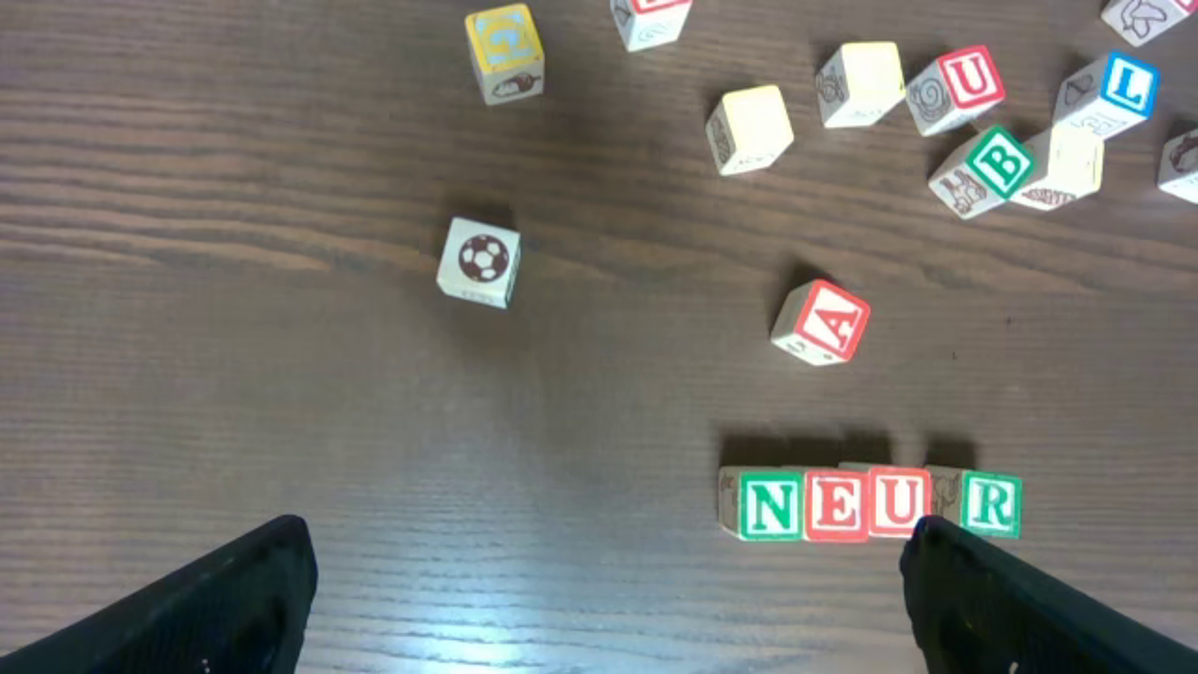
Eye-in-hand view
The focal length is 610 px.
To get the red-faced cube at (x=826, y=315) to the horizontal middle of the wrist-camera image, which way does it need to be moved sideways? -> left
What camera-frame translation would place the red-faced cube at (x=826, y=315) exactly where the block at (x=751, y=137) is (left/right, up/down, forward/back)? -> 3.3 centimetres to the left, 8.4 centimetres up, 0.7 centimetres forward
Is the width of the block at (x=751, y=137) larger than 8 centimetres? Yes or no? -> no
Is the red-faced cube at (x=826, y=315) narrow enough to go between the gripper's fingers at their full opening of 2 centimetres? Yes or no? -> no
